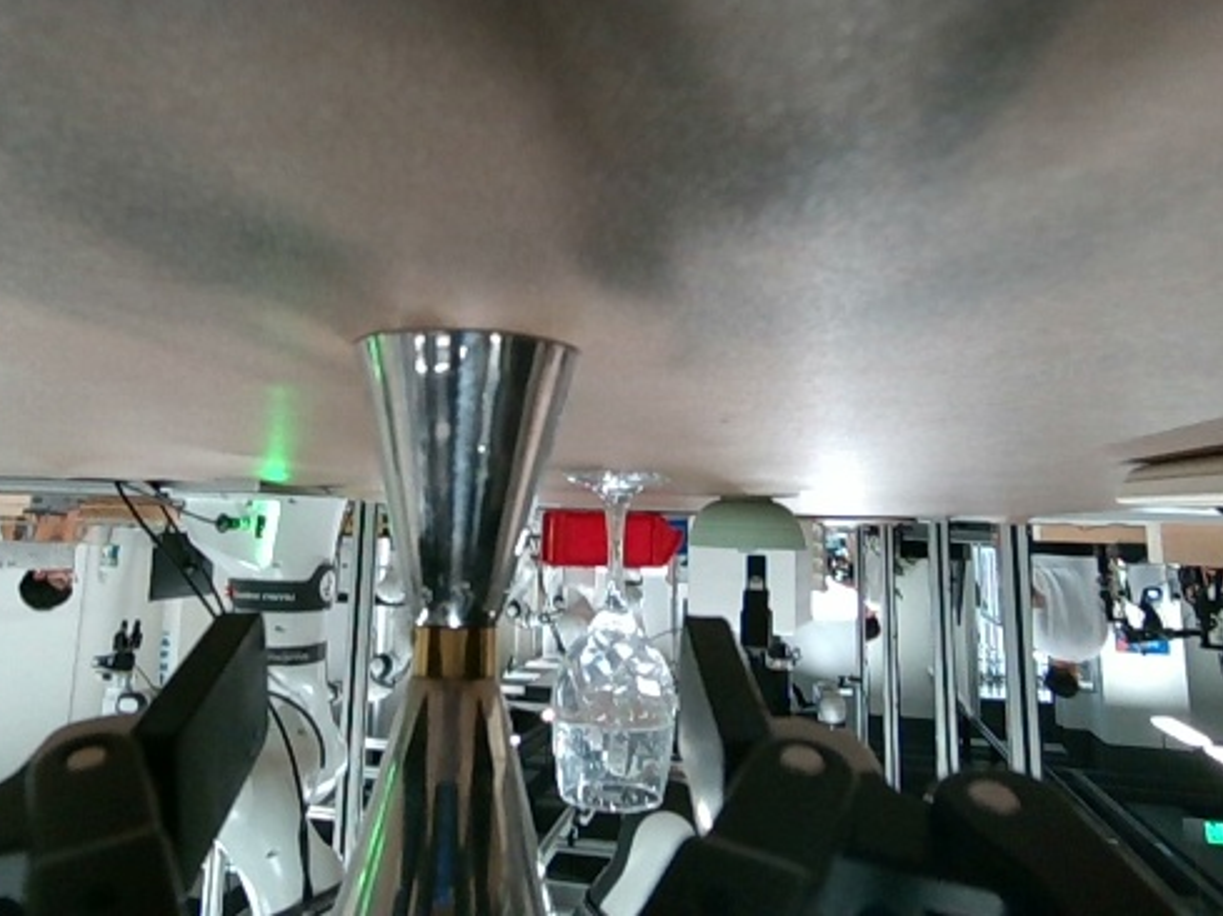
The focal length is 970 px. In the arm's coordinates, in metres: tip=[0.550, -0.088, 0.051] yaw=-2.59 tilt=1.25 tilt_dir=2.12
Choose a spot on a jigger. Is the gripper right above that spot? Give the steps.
Jigger: at (453, 566)
Spot straight below the gripper: (470, 669)
Gap right in the picture ≈ -0.003 m
Gap up in the picture ≈ 0.002 m
Picture right, in the arm's axes = (cos(yaw), sin(yaw)) = (cos(-2.59), sin(-2.59)) = (-0.852, -0.524)
Picture up, in the arm's axes = (-sin(yaw), cos(yaw)) = (0.524, -0.852)
Move = gap right * picture right + gap up * picture up = -0.003 * (-0.852, -0.524) + 0.002 * (0.524, -0.852) = (0.004, 0.000) m
New position = tip + move = (0.550, -0.088) + (0.004, 0.000) = (0.554, -0.088) m
Length of the move = sqrt(0.004^2 + 0.000^2) = 0.004 m
Lined up (within 0.02 m)? 0.004 < 0.02, so yes
